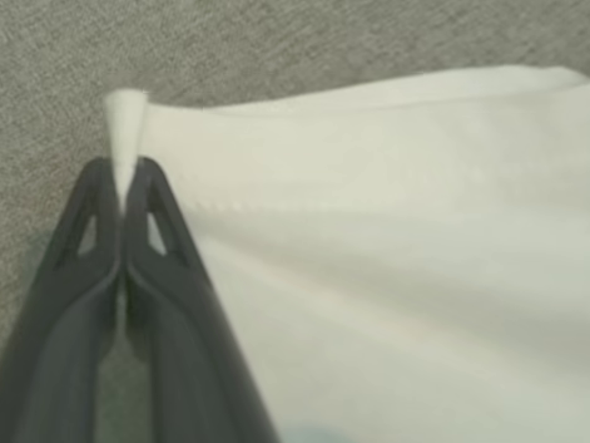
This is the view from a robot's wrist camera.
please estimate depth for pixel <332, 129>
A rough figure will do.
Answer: 13 cm
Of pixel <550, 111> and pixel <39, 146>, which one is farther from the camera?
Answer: Pixel <550, 111>
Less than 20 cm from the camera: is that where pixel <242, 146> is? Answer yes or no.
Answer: Yes
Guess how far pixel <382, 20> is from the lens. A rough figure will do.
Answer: 15 cm
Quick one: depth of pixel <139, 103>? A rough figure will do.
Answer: 12 cm
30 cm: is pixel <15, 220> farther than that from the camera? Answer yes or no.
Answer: No
